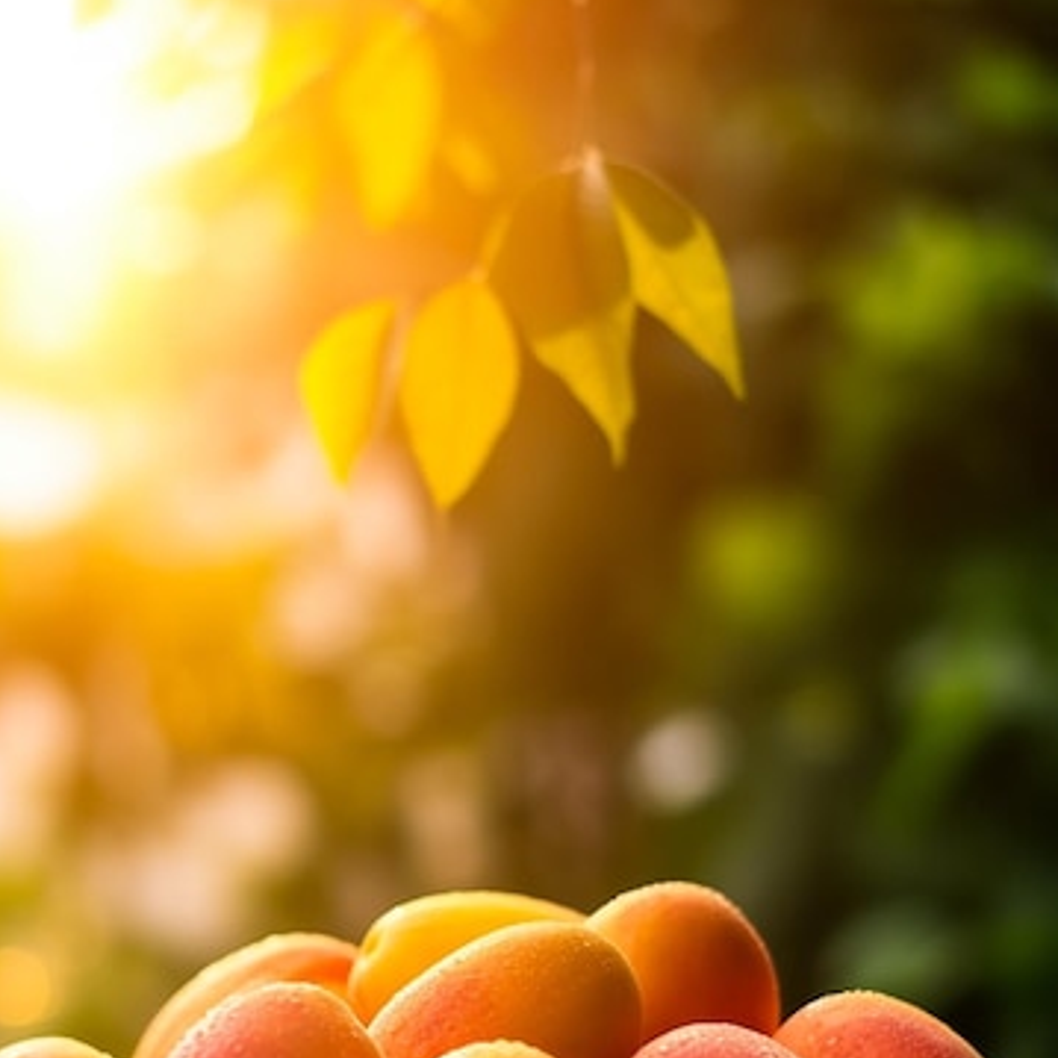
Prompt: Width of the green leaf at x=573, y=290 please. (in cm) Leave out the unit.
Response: 4.5

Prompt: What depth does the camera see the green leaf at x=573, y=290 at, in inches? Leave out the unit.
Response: 61.7

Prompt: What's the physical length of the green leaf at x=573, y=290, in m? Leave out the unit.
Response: 0.108

